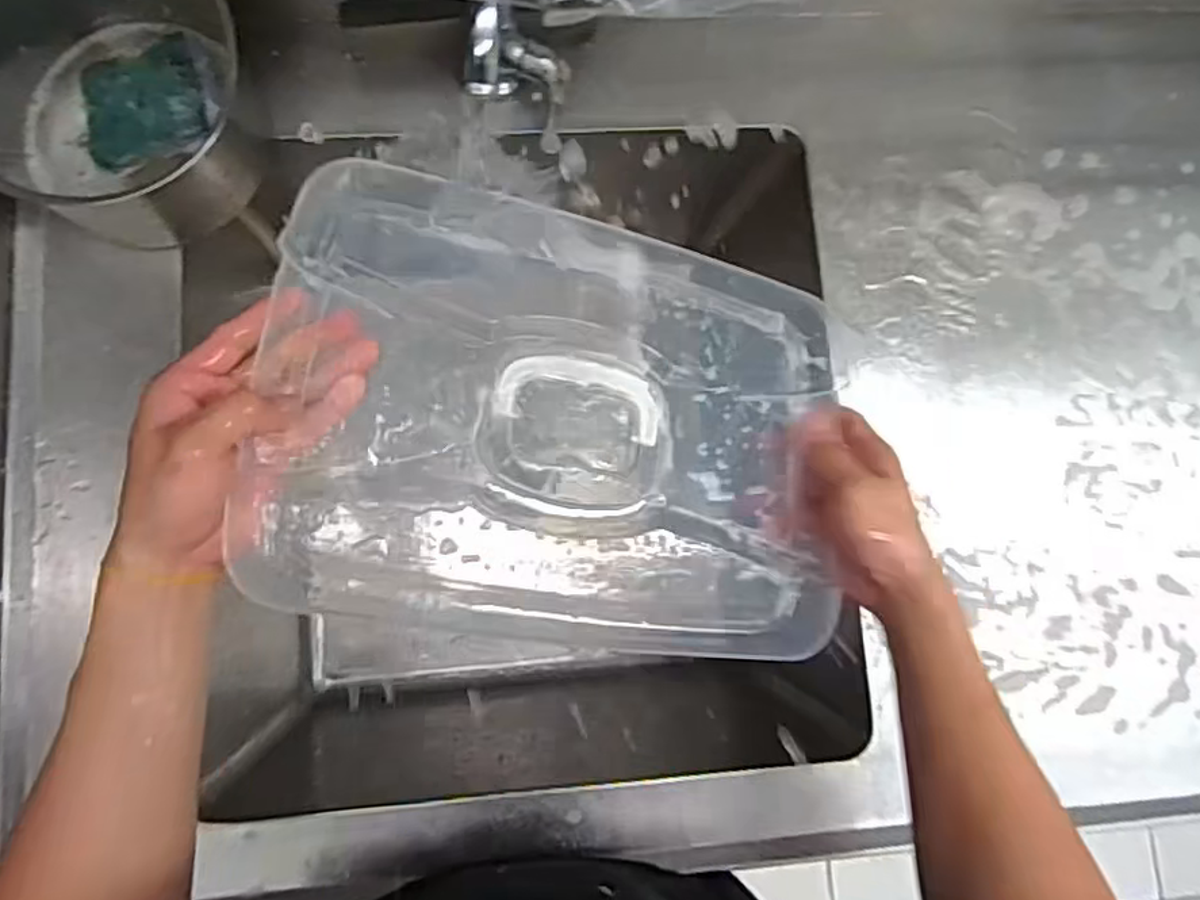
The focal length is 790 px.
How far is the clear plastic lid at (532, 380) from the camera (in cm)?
51.8
